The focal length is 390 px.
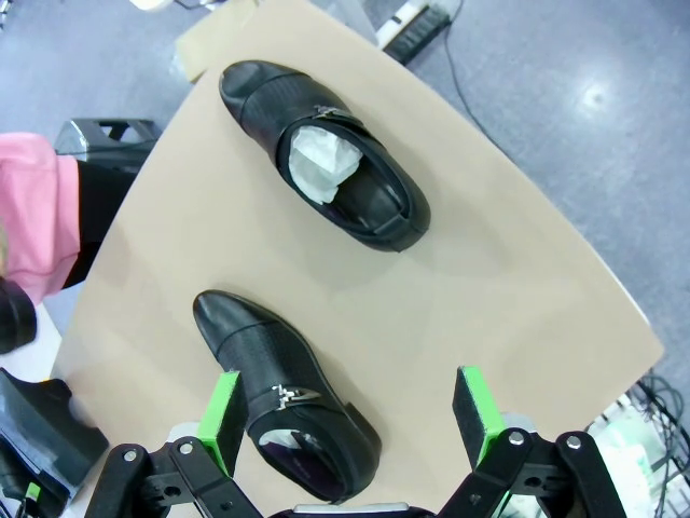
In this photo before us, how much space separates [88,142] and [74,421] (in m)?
0.983

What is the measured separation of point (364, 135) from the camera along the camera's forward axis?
0.312 m

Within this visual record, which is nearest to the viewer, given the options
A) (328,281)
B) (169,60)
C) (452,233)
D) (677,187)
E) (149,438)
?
(452,233)

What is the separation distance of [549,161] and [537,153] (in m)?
0.044

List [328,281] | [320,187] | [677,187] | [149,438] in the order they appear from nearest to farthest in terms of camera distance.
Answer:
[320,187], [328,281], [149,438], [677,187]

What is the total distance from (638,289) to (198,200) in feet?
4.167

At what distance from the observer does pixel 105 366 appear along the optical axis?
53.3 cm

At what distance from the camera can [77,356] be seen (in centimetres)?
55.6

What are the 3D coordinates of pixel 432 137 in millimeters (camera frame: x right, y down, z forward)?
(83, -124, 353)

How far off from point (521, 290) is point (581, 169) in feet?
3.107

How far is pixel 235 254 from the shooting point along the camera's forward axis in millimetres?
430

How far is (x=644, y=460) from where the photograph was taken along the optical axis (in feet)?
1.298

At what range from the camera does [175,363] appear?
1.580ft

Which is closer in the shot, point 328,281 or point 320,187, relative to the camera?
point 320,187

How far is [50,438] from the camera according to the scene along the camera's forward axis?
1.671 ft

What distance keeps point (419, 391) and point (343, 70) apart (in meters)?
0.341

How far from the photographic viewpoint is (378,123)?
1.199 feet

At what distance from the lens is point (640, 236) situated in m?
0.994

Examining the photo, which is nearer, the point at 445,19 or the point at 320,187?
the point at 320,187

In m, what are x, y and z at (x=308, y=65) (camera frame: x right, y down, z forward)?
(-0.039, -0.215, 0.377)

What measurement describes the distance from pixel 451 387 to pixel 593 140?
1057 millimetres

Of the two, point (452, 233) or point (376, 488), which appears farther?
point (376, 488)

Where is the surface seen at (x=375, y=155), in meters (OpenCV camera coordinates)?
(0.024, -0.088, 0.300)
